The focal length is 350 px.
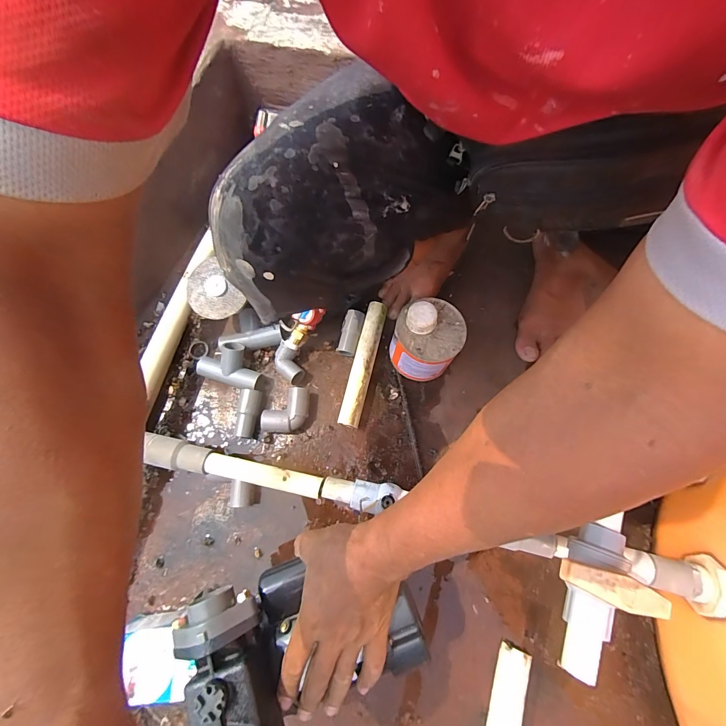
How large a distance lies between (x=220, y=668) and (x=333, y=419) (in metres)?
0.314

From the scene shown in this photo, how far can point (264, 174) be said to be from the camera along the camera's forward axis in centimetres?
26.5

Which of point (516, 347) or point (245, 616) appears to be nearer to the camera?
point (245, 616)

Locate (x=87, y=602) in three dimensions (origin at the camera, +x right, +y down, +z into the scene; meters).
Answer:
(-0.119, 0.103, 0.153)

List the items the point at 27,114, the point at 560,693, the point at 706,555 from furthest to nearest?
1. the point at 560,693
2. the point at 706,555
3. the point at 27,114

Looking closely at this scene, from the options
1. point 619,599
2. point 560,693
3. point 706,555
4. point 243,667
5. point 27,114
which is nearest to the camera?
point 27,114

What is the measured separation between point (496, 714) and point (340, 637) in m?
0.143

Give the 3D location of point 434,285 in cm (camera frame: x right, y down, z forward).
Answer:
(11.7, -12.6, 57.8)

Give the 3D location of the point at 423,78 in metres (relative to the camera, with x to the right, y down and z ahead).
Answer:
(0.030, -0.141, 0.176)

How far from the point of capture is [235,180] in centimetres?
26.9

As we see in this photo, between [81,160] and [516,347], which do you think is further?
[516,347]

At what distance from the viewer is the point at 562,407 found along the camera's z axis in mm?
196

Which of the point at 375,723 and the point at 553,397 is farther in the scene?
the point at 375,723

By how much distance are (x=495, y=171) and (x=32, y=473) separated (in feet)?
1.078

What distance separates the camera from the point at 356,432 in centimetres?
55.2

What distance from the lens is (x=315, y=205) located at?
0.887ft

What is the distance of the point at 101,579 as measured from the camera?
0.521 feet

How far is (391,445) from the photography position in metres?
0.543

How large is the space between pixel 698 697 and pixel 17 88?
68.4 cm

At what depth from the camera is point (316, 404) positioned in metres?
0.566

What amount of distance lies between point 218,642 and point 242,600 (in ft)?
0.118

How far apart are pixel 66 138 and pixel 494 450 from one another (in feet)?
0.826

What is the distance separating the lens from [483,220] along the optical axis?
23.71 inches
